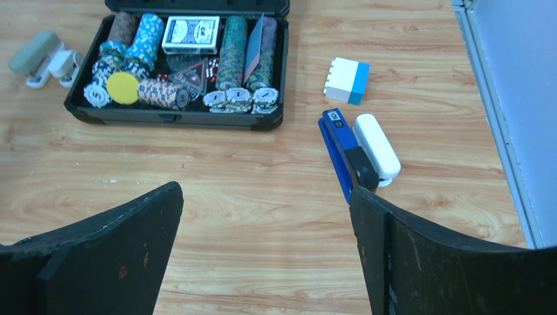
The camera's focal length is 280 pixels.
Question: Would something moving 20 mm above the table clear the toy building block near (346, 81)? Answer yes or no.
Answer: No.

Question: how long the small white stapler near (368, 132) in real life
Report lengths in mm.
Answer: 105 mm.

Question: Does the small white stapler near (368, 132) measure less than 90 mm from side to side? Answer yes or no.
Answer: Yes.

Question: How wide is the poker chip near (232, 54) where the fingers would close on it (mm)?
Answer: 38 mm.

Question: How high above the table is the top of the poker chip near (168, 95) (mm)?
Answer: 62 mm.

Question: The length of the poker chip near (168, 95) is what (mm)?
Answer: 77 mm.

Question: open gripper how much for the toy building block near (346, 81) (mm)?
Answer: 64 mm.

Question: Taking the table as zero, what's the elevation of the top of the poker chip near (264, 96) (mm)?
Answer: 50 mm.

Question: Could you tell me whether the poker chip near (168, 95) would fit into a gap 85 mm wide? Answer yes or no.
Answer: Yes.

